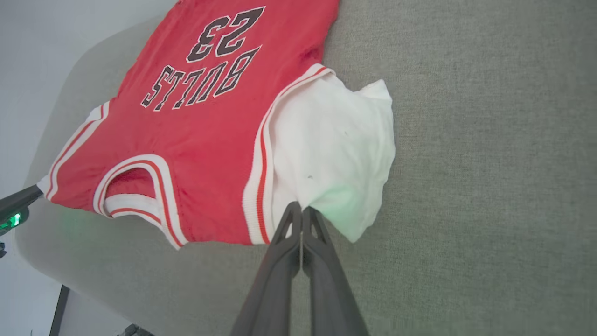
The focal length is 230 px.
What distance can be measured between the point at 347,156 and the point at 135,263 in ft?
0.922

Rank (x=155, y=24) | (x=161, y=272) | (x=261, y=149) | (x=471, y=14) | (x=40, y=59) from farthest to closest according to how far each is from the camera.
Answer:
1. (x=40, y=59)
2. (x=155, y=24)
3. (x=161, y=272)
4. (x=471, y=14)
5. (x=261, y=149)

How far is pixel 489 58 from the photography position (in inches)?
6.77

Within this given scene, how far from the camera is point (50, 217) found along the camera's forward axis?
14.80 inches

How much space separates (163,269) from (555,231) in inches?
13.02

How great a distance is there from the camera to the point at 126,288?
10.34 inches

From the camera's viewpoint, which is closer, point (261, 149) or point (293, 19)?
point (261, 149)

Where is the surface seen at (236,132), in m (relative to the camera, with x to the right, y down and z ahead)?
(-0.052, -0.030, 0.199)

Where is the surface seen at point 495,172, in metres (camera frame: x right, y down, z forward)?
(0.135, 0.003, 0.153)

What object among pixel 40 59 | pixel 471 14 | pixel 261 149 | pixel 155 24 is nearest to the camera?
pixel 261 149

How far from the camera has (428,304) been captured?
0.152m

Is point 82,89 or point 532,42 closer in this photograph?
point 532,42

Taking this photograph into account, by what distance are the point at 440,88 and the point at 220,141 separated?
185mm

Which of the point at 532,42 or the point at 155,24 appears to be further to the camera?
the point at 155,24

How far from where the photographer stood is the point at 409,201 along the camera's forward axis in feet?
0.554

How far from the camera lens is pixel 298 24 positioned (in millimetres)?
216

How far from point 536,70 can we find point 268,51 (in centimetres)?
21.2

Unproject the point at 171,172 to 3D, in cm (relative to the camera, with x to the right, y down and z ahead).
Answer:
(-11.1, 0.4, 20.3)

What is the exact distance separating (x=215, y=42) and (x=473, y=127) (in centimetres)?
26.8

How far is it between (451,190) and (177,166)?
220 millimetres

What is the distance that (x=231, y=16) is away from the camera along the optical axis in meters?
0.267

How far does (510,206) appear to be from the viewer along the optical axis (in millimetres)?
146

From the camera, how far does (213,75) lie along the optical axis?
241 mm
